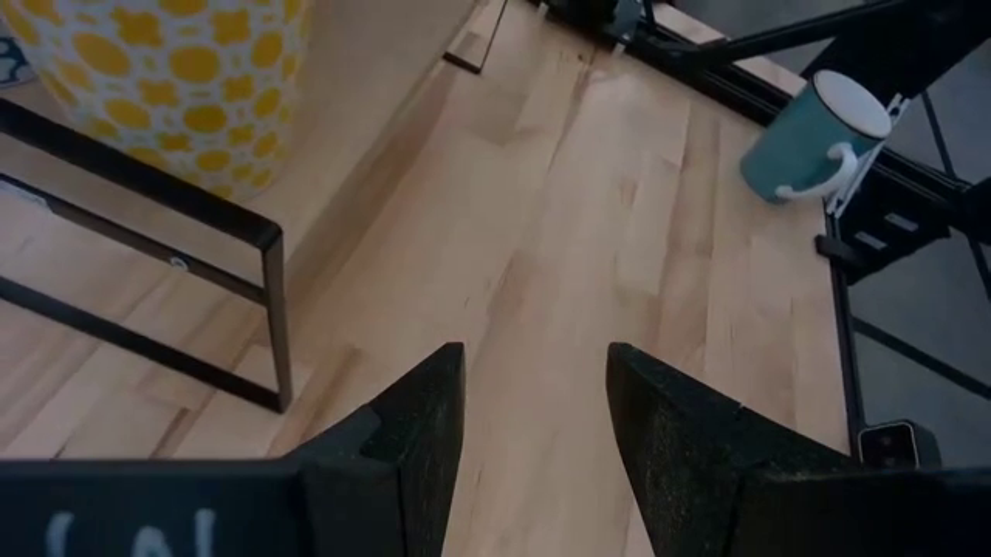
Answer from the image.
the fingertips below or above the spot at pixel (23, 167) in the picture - Below.
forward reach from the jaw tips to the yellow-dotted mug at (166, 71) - 0.057 metres.
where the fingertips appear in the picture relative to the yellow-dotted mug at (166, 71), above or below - Below.
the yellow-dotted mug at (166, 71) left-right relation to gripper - Left.
